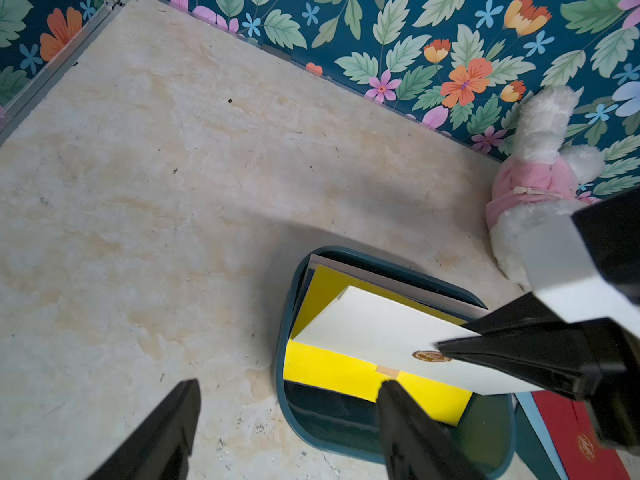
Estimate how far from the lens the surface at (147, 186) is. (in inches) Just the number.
11.5
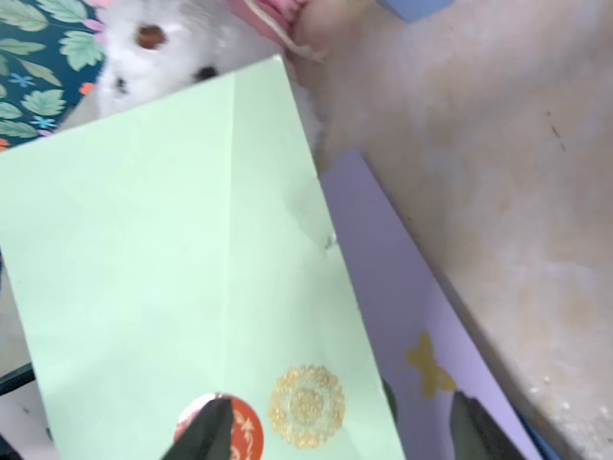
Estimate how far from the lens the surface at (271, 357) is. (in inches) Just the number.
5.2
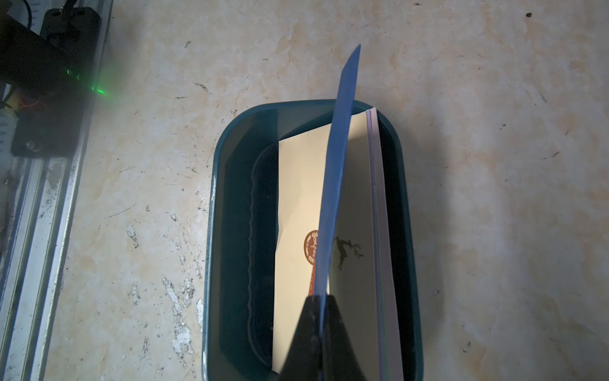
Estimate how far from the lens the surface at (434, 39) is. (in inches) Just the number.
10.7
